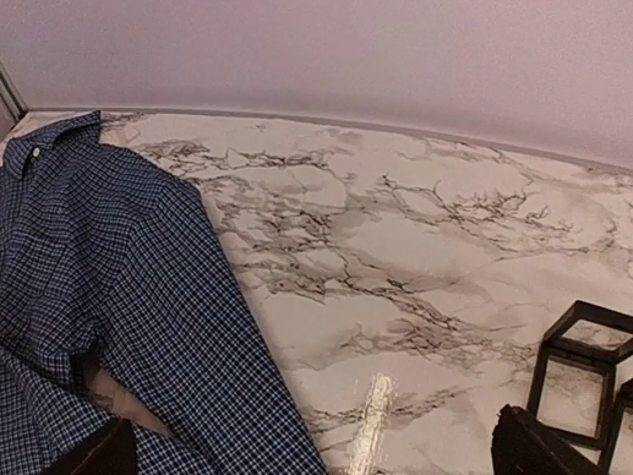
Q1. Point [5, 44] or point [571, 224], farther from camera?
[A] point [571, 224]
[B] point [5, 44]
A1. [B] point [5, 44]

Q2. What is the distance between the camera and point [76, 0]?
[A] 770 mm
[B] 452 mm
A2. [B] 452 mm

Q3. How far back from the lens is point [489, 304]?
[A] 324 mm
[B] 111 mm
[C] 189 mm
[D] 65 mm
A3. [A] 324 mm

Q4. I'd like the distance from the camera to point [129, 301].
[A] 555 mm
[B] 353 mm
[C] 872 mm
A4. [B] 353 mm

